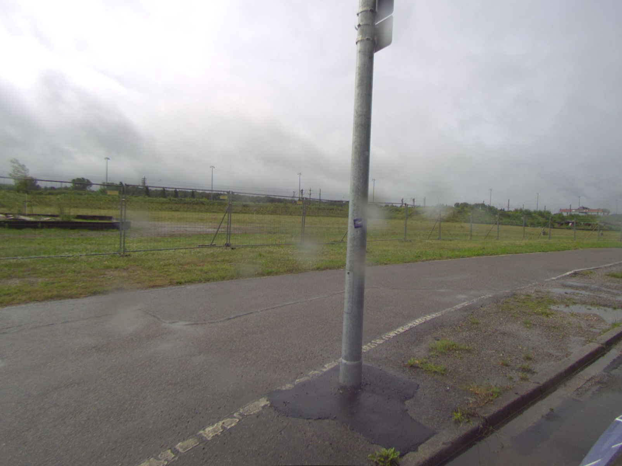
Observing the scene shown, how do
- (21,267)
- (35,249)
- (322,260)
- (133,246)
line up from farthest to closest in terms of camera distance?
1. (133,246)
2. (35,249)
3. (322,260)
4. (21,267)

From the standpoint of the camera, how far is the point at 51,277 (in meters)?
7.09

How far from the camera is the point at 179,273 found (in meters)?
7.49

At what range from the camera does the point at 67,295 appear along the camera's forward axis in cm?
573

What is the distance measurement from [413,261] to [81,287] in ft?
27.4

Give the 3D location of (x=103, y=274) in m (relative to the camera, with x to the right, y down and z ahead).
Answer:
(-4.02, 0.78, 7.57)

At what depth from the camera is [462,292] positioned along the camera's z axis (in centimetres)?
737

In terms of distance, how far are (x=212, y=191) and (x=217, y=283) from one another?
635cm

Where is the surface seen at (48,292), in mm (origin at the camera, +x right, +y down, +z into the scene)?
(-3828, 835, 5709)

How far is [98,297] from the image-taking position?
5.76 m

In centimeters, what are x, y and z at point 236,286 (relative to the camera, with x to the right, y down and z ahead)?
(-130, 90, 676)

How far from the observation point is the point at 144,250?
1195cm

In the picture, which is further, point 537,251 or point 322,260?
point 537,251

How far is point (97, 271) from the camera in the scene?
784cm

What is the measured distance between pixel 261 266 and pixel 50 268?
4.24 metres

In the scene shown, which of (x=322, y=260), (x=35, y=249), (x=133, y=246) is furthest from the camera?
(x=133, y=246)

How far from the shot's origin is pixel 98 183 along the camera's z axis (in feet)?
33.9

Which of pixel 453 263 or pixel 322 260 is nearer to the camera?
pixel 322 260

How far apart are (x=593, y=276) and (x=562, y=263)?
2.41 meters

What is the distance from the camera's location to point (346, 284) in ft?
24.1

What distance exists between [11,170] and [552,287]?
4387 cm

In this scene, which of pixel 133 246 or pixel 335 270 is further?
pixel 133 246

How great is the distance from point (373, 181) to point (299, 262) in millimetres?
6598
